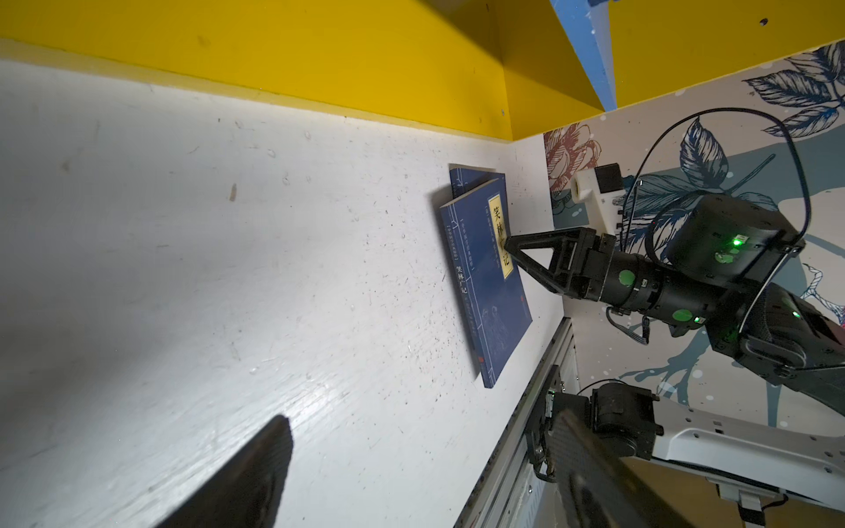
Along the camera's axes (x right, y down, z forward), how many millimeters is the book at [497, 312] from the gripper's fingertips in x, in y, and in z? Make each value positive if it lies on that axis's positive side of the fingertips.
(87, 7, 241)
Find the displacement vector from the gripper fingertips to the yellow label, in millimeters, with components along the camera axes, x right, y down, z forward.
(86, -110, 249)
